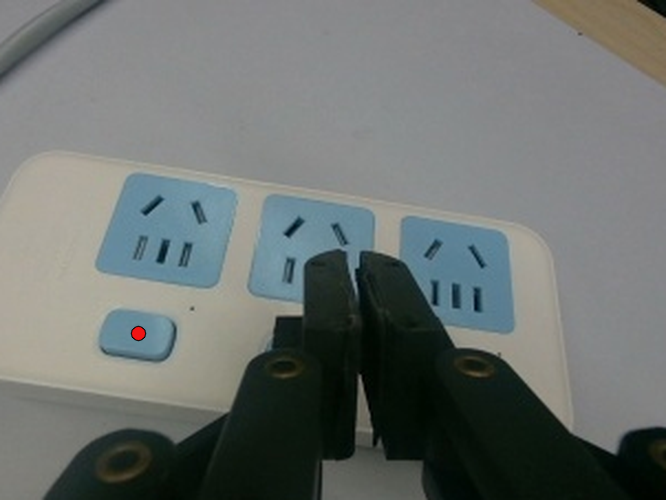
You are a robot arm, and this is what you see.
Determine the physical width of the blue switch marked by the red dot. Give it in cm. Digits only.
1.2
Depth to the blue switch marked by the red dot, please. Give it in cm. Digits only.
12.2
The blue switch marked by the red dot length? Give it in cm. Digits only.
1.9
